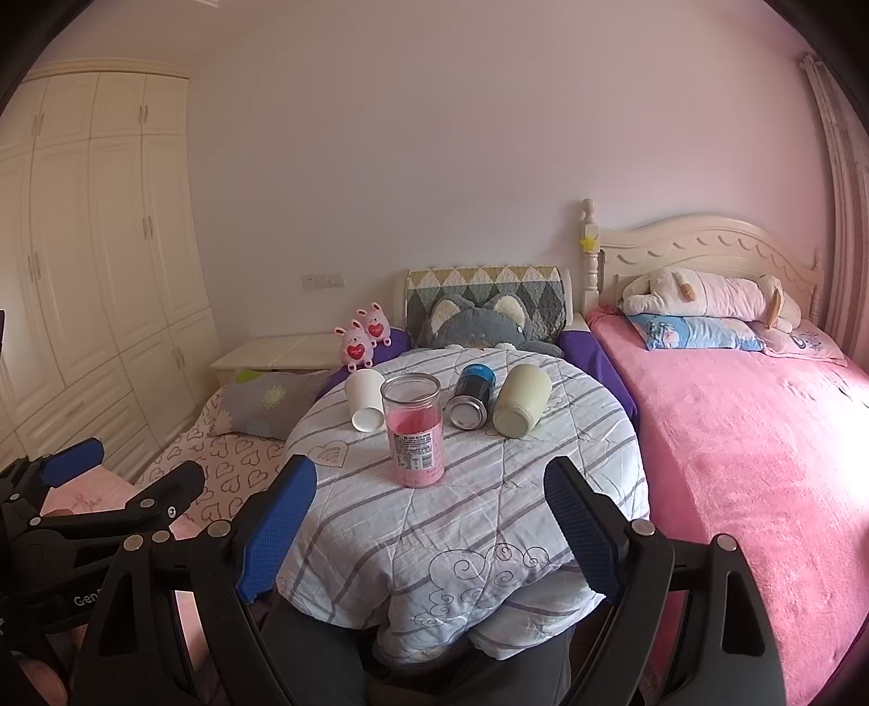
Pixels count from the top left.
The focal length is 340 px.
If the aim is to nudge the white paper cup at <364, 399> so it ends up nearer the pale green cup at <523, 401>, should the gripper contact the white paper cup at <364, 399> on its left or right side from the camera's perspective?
Left
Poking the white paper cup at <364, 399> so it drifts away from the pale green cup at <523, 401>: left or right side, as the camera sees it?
Right
